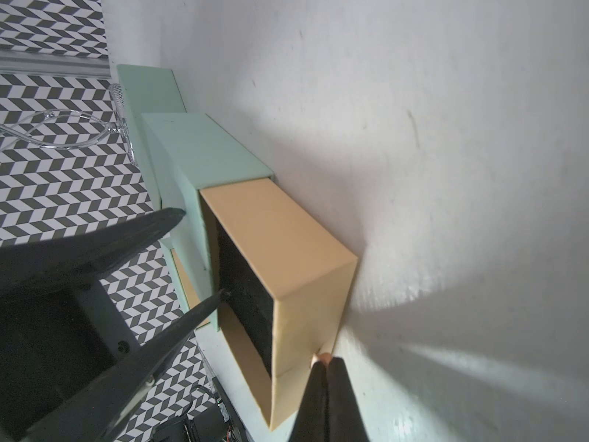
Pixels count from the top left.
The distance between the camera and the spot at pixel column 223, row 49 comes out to 12.0 centimetres.
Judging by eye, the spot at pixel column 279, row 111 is 9.5 centimetres from the camera.
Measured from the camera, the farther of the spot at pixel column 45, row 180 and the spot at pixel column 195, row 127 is the spot at pixel column 45, row 180.
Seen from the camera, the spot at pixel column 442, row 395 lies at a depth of 7.0 centimetres.
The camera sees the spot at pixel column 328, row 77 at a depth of 7.3 centimetres.
